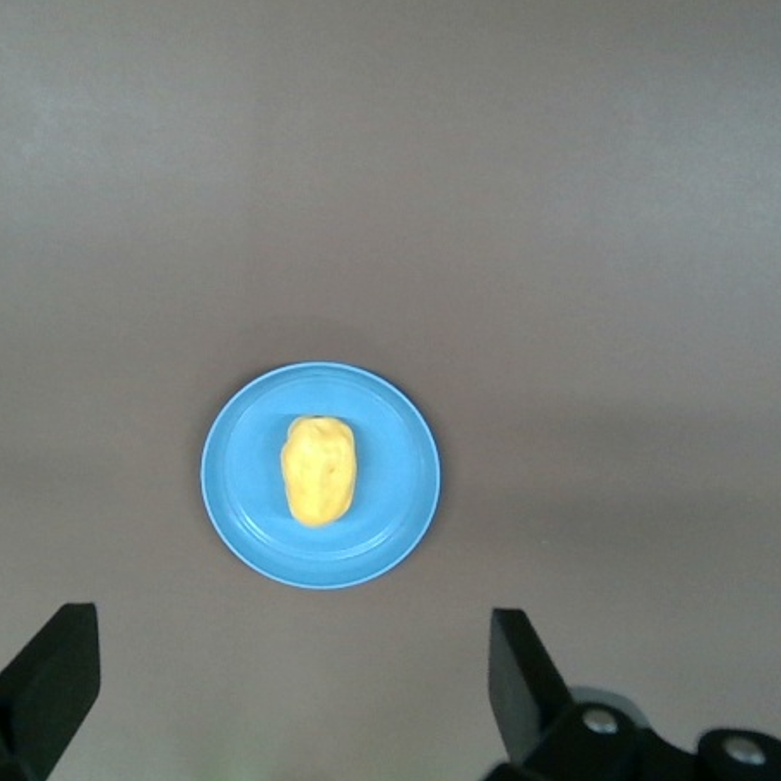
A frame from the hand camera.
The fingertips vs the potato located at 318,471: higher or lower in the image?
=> lower
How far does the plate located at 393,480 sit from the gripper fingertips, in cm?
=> 40.6
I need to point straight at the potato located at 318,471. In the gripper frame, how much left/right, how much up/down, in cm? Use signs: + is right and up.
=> (-0.6, -5.2)
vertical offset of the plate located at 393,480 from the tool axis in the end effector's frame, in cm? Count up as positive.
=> -7.1
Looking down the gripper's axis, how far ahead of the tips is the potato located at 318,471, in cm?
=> 35.0
